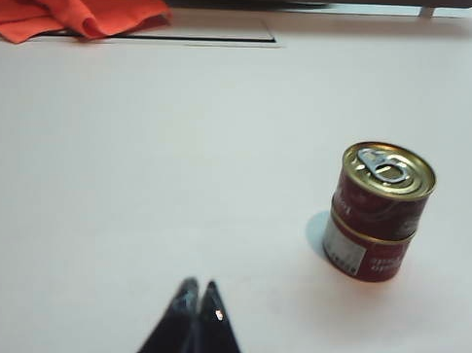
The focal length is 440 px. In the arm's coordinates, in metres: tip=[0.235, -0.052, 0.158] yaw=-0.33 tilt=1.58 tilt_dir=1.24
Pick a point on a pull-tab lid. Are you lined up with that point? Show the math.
Pull-tab lid: at (392, 172)
Where the gripper would land if it went straight down: below the picture
Error right in the picture ≈ 0.098 m
Error up in the picture ≈ 0.143 m
Picture right, in the arm's axes = (cos(yaw), sin(yaw)) = (cos(-0.33), sin(-0.33)) = (0.946, -0.324)
Picture up, in the arm's axes = (-sin(yaw), cos(yaw)) = (0.324, 0.946)
Move = error right · picture right + error up · picture up = 0.098 · (0.946, -0.324) + 0.143 · (0.324, 0.946) = (0.139, 0.104) m
Target = tip + move = (0.235, -0.052) + (0.139, 0.104) = (0.374, 0.052) m
Distance to move = √(0.139² + 0.104²) = 0.174 m
Lined up (within 0.02 m)? 0.174 ≥ 0.02, so no
